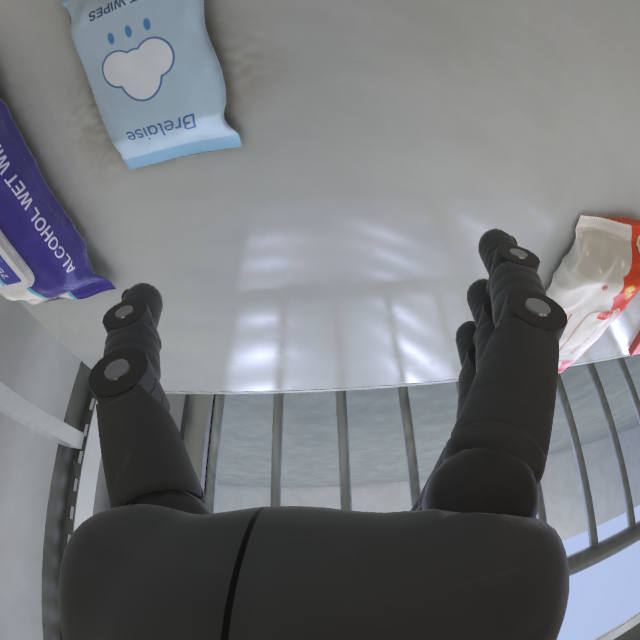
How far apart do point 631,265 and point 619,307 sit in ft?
0.137

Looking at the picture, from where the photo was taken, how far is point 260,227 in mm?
186

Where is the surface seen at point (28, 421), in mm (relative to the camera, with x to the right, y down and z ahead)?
(-301, 105, 239)

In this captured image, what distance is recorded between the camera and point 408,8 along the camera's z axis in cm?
8.8

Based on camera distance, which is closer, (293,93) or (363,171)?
(293,93)

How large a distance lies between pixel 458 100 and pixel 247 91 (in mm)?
96

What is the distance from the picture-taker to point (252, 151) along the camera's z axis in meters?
0.145

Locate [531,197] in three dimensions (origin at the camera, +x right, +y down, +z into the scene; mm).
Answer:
(127, -74, 163)

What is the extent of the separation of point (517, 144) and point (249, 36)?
140mm

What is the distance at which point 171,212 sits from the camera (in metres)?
0.172

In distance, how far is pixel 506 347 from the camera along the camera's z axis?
0.061 meters

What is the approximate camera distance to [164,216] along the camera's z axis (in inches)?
6.84

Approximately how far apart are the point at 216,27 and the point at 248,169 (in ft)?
0.244

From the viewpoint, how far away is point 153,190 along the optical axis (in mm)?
158

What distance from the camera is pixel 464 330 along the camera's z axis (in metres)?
0.141

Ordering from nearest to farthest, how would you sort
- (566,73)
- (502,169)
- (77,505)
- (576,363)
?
1. (566,73)
2. (502,169)
3. (77,505)
4. (576,363)

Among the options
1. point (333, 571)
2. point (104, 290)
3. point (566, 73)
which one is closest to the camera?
point (333, 571)

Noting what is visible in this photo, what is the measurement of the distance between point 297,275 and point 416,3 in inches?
6.85

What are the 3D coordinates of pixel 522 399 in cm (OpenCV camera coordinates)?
(3.4, 1.3, 4.8)

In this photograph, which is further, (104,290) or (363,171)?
(104,290)

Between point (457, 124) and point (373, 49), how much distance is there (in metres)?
0.055

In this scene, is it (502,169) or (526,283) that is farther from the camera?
(502,169)

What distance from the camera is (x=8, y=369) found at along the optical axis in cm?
33.3
